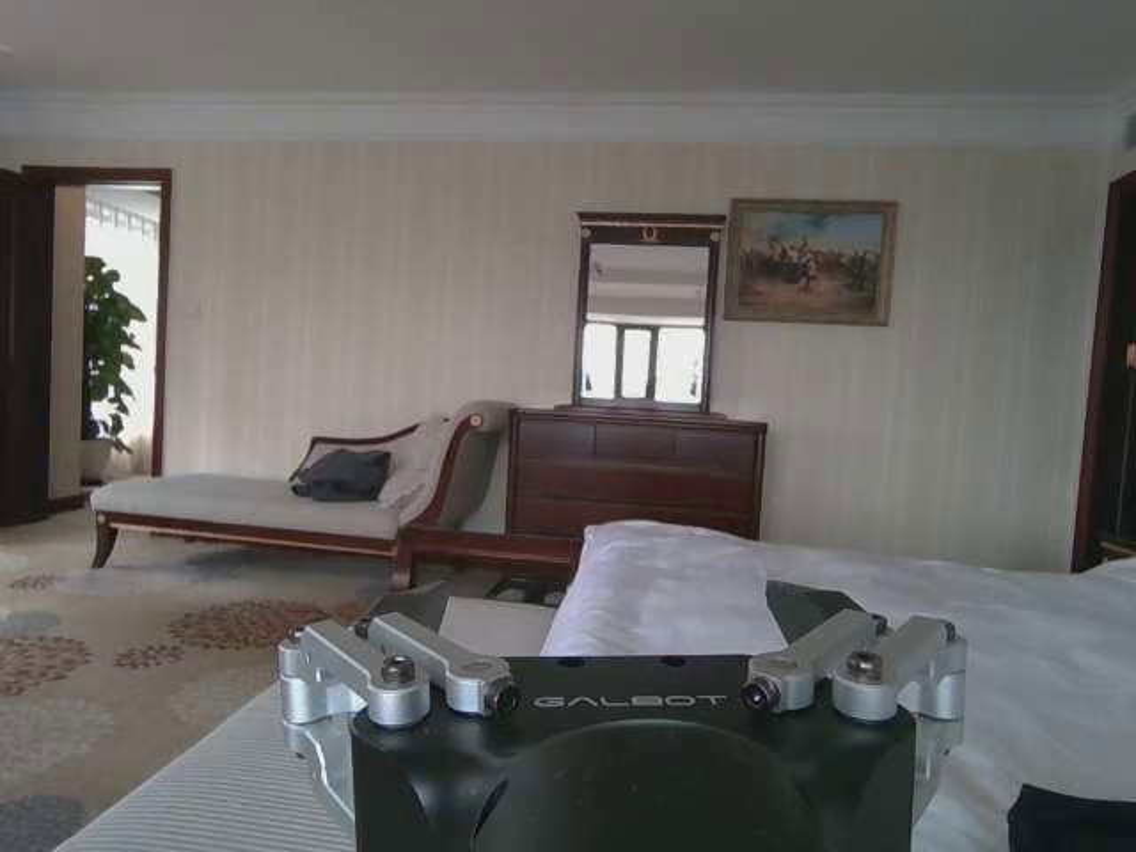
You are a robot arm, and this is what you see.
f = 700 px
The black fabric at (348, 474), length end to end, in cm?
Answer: 44.4 centimeters
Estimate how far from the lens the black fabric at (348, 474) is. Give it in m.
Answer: 3.286 meters
